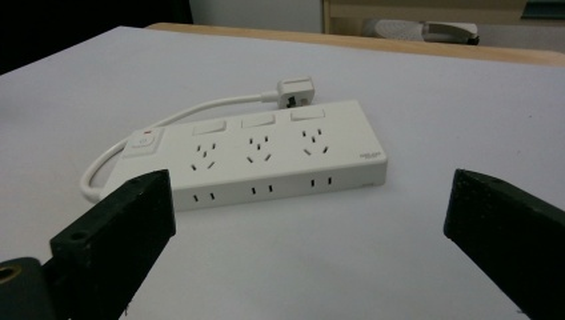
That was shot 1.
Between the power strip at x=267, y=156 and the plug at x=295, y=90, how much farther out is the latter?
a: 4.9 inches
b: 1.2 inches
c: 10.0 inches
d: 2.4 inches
d: 2.4 inches

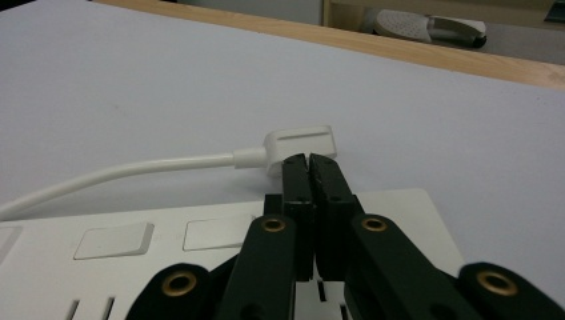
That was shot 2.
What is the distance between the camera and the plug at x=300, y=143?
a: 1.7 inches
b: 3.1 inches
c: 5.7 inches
c: 5.7 inches

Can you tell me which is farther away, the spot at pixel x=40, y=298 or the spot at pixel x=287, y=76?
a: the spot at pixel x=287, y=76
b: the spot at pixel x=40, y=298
a: the spot at pixel x=287, y=76

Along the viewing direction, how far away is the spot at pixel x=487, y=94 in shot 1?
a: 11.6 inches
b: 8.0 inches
a: 11.6 inches

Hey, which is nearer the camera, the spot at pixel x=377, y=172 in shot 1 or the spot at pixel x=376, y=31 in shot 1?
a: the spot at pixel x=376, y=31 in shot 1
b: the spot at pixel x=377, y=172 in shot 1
b: the spot at pixel x=377, y=172 in shot 1

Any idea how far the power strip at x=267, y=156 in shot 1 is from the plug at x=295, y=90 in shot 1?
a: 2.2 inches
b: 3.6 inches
b: 3.6 inches

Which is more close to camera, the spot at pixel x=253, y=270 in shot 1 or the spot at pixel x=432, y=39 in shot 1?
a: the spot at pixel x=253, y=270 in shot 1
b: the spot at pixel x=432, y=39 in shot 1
a: the spot at pixel x=253, y=270 in shot 1

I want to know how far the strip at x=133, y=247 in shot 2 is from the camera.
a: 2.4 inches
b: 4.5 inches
b: 4.5 inches

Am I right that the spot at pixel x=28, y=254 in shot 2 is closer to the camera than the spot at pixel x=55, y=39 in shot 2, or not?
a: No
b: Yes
b: Yes

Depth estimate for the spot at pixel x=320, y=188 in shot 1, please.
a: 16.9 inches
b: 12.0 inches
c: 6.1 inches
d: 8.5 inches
d: 8.5 inches

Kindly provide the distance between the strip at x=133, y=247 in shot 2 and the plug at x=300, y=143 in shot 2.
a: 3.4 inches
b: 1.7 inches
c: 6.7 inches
a: 3.4 inches

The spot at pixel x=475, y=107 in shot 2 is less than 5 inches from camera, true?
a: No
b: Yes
a: No

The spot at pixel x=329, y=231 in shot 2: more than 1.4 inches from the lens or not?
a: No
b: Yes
b: Yes

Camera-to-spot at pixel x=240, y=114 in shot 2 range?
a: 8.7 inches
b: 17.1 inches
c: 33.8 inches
a: 8.7 inches

